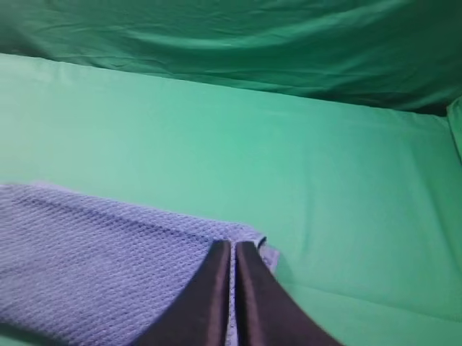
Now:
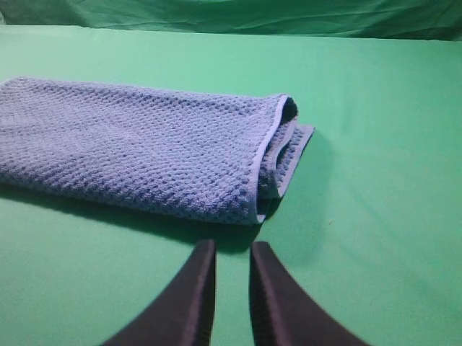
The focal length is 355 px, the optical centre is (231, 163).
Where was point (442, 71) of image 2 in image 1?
[390, 164]
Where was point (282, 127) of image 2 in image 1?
hidden
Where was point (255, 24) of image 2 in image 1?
[227, 69]
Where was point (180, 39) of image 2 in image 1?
[153, 89]
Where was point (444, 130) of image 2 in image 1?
[380, 254]
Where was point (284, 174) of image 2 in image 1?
hidden
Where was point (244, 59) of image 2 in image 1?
[217, 132]
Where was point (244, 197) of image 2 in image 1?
out of view
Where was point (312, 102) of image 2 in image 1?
[278, 209]
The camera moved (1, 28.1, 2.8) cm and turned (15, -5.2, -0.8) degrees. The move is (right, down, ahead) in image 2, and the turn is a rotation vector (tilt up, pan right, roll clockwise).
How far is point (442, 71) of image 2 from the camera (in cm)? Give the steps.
In image 1: (390, 164)
Lens distortion: small
Without the rotation = (390, 164) rotated by (-15, 5.2, 0.8) degrees = (437, 264)
Parallax in y = 264 − 71 = 193 px
Pixels from centre = 264 − 163 = 101 px
Depth = (focal length × move down − pixels from centre × move ahead) / parallax = (355 × 28.1 − 101 × 2.8) / 193 = (9975.5 − 282.8) / 193 = 9692.7 / 193 = 50.2 cm
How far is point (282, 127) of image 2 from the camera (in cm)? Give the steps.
In image 1: hidden, so can't triangulate
Estimated depth ≈ 38.8 cm
